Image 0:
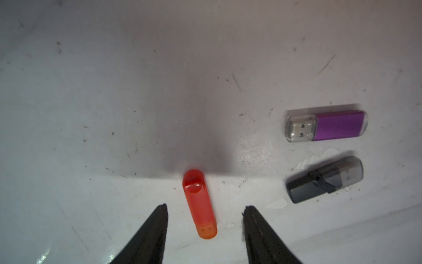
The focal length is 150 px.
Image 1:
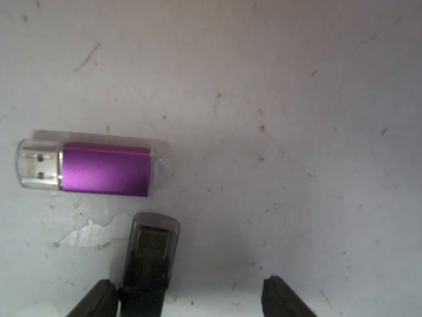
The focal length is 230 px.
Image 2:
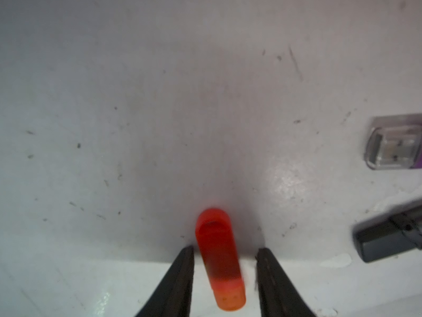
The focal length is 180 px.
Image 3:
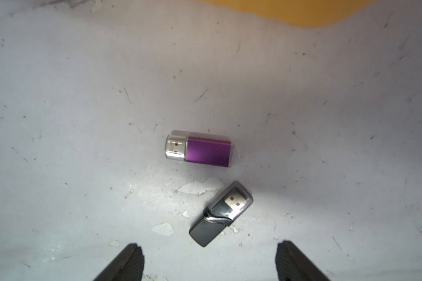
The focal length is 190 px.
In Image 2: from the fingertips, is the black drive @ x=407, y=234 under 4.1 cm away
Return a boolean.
false
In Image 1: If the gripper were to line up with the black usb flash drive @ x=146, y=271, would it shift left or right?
left
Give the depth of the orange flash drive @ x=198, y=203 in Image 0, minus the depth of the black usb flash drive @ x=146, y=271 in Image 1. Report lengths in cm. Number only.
2.5
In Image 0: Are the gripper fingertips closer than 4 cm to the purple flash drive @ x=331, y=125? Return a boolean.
false
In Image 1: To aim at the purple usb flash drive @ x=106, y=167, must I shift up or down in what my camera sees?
up
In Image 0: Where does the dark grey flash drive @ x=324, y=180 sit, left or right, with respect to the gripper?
right
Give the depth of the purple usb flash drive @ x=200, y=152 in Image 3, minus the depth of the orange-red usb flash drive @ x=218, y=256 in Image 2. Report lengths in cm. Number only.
5.1
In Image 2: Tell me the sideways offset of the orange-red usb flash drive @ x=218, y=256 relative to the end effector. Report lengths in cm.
0.5 to the left
